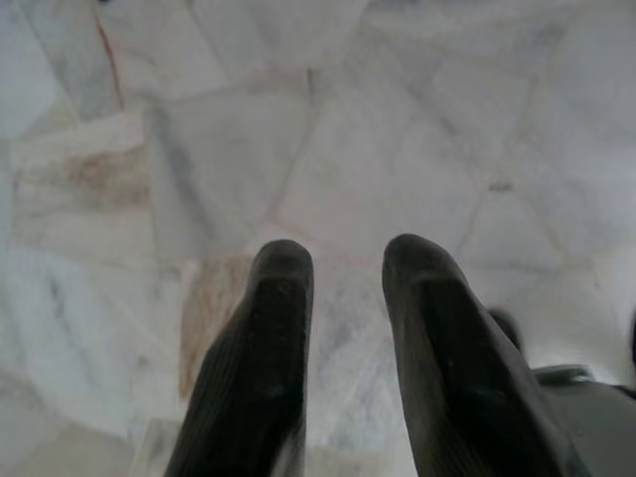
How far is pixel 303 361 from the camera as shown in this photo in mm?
69

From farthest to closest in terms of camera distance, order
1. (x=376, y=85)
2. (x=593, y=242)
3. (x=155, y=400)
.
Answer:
1. (x=155, y=400)
2. (x=376, y=85)
3. (x=593, y=242)

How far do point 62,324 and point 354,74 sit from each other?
76.3cm

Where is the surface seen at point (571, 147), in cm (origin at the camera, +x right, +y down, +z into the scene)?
(38.7, -14.0, 61.7)

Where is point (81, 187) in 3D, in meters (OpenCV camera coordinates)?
(-0.494, -0.107, 0.834)

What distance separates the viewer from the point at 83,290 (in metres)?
0.822

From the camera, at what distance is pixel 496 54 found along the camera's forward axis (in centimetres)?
64.6

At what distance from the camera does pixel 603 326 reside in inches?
23.61

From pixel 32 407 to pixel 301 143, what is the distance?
78.4 cm

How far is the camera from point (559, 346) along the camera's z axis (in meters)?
0.610

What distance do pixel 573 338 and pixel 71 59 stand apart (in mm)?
1082

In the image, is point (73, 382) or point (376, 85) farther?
point (73, 382)

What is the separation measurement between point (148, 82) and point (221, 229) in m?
0.348

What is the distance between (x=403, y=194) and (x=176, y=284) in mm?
447

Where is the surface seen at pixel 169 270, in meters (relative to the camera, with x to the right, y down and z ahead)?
(-0.286, 0.061, 0.765)

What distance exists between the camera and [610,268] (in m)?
0.601

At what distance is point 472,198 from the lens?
0.642 meters

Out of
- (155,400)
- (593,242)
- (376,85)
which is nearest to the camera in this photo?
(593,242)

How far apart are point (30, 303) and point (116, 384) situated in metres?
0.267

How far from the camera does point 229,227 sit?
28.95 inches

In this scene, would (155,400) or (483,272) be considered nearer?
(483,272)

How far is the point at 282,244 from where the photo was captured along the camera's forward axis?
9.7 cm

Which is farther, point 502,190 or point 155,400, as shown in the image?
point 155,400
